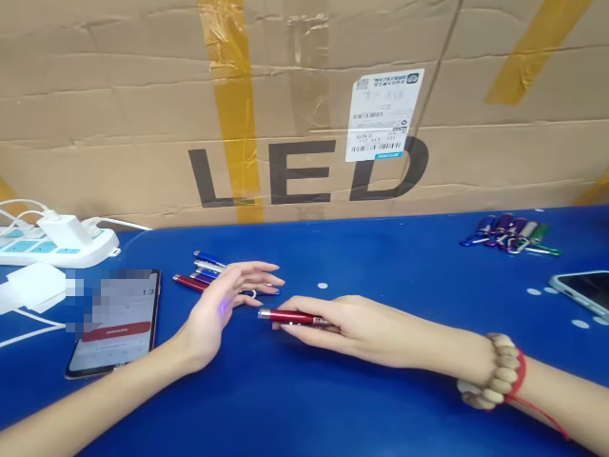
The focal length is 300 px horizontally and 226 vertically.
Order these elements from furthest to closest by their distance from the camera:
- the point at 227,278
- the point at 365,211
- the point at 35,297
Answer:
the point at 365,211, the point at 35,297, the point at 227,278

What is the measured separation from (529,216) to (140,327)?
56.4 cm

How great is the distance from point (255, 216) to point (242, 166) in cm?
11.3

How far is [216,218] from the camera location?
0.49 meters

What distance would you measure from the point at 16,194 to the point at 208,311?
0.43 metres

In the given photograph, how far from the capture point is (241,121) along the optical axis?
38.4 cm

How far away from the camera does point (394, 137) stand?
0.43 meters

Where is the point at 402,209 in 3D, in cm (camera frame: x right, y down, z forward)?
(15.1, -3.9, 52.1)

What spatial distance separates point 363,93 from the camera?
1.255ft

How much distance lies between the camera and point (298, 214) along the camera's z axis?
50.2 cm

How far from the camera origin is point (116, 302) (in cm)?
29.4

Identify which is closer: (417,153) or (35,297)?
(35,297)

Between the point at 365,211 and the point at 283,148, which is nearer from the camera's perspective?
the point at 283,148

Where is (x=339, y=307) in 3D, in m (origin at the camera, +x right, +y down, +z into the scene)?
(0.026, 0.080, 0.236)

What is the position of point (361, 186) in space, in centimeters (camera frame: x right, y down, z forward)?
(8.1, -8.2, 48.3)

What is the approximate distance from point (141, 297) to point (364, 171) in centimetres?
37.3

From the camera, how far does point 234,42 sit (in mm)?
321

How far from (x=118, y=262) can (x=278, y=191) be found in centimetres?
27.1

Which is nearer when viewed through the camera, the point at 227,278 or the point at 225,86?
the point at 227,278

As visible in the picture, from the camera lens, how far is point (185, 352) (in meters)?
0.20

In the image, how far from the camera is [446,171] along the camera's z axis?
0.48m

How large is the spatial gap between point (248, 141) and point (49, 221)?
29.4 cm

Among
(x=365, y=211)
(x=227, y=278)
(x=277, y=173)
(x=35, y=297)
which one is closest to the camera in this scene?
(x=227, y=278)
